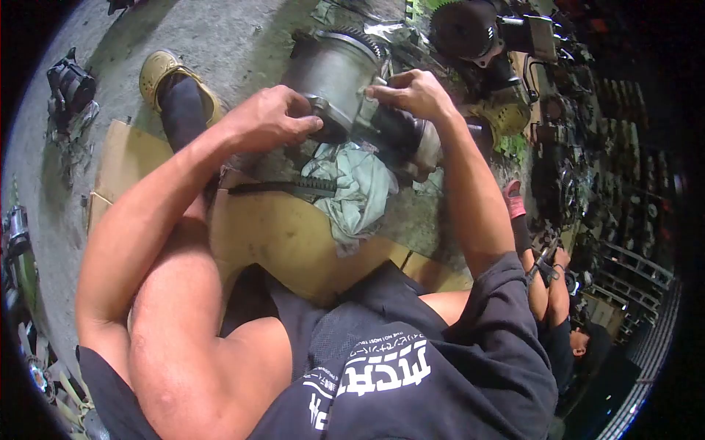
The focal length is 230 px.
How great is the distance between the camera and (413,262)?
570mm

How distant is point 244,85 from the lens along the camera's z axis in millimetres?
383

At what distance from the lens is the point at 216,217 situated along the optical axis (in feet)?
1.36

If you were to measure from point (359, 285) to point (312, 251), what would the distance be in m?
0.14

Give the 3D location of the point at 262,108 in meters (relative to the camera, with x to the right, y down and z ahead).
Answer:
(-0.085, -0.122, 0.200)

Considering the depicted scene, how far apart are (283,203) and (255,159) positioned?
110mm

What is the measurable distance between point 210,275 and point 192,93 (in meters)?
0.33

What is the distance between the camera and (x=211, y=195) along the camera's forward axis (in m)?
0.41

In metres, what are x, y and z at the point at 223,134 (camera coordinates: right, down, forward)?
(-0.116, -0.087, 0.181)

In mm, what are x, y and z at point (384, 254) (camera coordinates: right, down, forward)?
(101, 70, 554)

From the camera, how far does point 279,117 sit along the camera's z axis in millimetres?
210

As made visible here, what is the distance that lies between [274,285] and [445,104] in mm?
434

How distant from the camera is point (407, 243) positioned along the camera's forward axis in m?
0.57

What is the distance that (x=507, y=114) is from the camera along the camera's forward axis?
1.277 ft

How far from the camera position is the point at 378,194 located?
0.46 meters

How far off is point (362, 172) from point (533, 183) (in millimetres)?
827

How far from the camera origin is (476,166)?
262 millimetres
